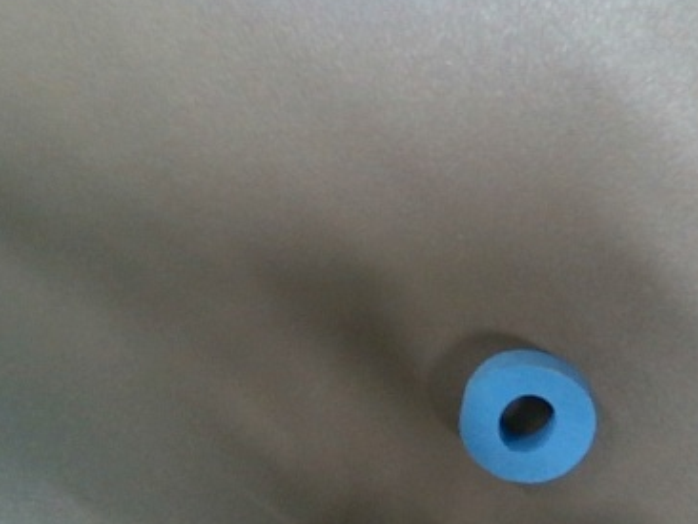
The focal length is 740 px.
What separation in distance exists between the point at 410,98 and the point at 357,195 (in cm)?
1.9

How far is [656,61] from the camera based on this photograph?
12.2 centimetres

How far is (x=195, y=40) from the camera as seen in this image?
0.438 ft

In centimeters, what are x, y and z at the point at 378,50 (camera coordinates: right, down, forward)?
(0.5, -3.6, 12.9)

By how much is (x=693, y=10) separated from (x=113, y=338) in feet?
0.397

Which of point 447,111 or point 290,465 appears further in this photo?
point 290,465

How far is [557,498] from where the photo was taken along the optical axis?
0.143m

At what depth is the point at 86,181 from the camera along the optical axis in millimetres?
143

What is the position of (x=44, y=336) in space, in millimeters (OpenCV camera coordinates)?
(-60, 15, 152)

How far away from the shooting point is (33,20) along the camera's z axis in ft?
0.451

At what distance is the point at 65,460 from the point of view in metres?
0.159

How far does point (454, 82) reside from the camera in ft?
0.420

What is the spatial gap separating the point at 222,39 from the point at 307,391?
0.067m

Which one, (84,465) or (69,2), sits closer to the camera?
(69,2)

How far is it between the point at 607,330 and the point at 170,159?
0.283 ft

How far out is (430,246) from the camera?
0.444 ft

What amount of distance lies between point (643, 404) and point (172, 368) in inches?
3.64

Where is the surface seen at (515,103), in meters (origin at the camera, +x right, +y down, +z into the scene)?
(0.029, -0.027, 0.127)

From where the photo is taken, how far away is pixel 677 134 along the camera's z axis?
12.4 cm
